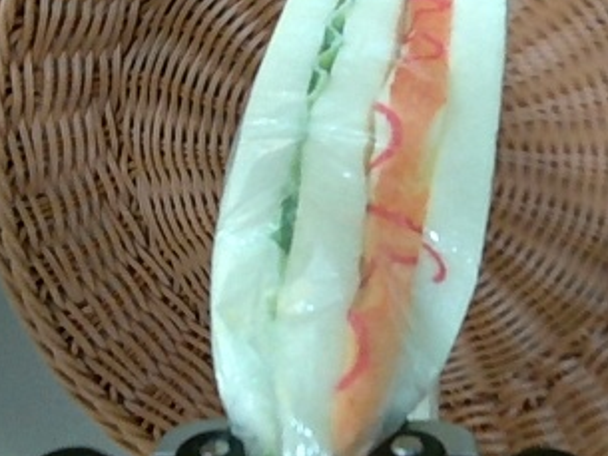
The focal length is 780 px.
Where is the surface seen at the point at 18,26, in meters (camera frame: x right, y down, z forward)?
(-0.099, -0.071, 0.277)

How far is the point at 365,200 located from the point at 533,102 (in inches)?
6.13

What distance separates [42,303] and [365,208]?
200 mm

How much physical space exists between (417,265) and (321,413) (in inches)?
1.14

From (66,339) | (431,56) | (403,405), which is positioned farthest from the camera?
(66,339)

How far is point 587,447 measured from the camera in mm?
280

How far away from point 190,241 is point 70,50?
8.9 centimetres

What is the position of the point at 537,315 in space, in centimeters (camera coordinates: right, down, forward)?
(9.1, 3.4, 30.0)

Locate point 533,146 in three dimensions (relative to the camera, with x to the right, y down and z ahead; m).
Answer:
(0.085, -0.030, 0.277)

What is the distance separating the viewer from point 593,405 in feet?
0.938

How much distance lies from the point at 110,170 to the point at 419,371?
0.223 metres

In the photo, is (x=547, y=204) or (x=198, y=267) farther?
(x=198, y=267)

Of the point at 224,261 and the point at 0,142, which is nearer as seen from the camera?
the point at 224,261

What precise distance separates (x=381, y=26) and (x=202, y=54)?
15.7 centimetres

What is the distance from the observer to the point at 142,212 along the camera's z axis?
0.328 metres

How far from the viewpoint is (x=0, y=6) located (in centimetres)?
26.7

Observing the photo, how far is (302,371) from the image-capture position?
0.128 meters

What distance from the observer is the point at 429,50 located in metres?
0.150

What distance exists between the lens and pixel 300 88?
0.492ft

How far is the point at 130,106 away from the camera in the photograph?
0.316 meters

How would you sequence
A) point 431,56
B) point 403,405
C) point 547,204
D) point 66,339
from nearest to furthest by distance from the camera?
point 403,405 → point 431,56 → point 547,204 → point 66,339

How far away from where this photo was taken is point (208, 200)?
0.316 m

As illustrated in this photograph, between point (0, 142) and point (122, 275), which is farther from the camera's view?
point (122, 275)
